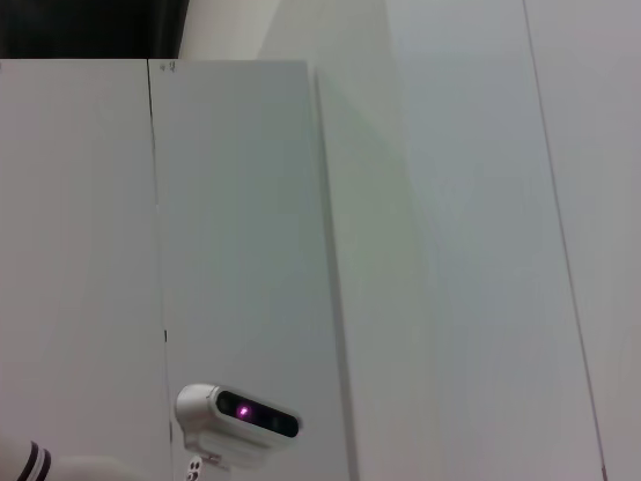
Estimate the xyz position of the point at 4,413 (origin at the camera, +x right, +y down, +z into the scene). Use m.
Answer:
(-0.502, 0.275, 1.145)

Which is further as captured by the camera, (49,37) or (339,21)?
(49,37)

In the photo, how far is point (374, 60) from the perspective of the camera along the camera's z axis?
1051 millimetres

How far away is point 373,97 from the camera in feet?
3.501

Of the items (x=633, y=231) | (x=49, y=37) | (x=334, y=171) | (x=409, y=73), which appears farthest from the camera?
(x=49, y=37)

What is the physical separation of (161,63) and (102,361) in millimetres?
547

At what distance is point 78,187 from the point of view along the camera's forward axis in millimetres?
1236

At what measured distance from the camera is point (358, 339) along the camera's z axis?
47.52 inches

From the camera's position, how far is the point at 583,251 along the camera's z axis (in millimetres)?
661

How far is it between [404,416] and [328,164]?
0.472 m

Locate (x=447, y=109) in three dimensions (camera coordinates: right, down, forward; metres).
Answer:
(0.158, -0.164, 0.867)

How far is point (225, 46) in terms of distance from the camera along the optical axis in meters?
1.924

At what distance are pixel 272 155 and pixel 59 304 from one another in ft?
1.476

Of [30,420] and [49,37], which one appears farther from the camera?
[49,37]

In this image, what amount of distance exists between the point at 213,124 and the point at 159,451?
1.903 feet

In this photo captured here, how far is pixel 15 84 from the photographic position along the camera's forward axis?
126.1 cm

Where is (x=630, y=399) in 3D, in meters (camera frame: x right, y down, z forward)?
(0.279, 0.144, 0.631)

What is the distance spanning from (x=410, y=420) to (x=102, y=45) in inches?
96.92

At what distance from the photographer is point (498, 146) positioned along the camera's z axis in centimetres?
77.3

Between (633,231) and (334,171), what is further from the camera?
(334,171)

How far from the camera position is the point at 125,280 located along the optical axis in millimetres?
1218

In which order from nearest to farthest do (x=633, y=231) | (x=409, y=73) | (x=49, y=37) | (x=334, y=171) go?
(x=633, y=231), (x=409, y=73), (x=334, y=171), (x=49, y=37)

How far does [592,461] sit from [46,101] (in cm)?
105.2
